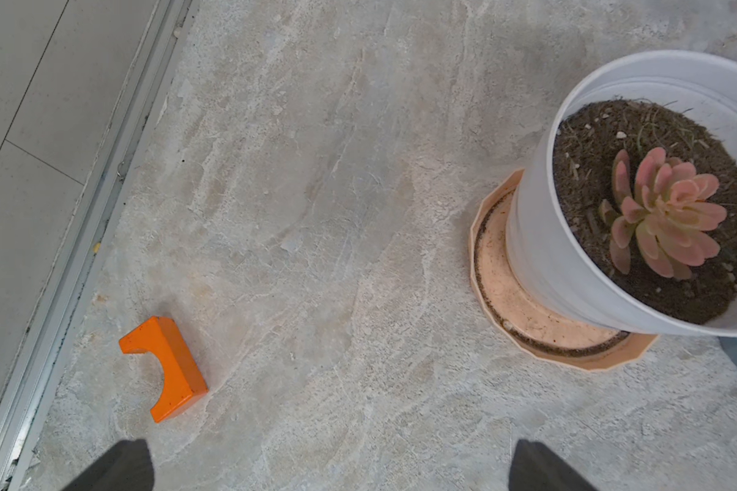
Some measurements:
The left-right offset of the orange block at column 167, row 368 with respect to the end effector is four inches to the left.
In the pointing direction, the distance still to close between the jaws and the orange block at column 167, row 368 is five inches.
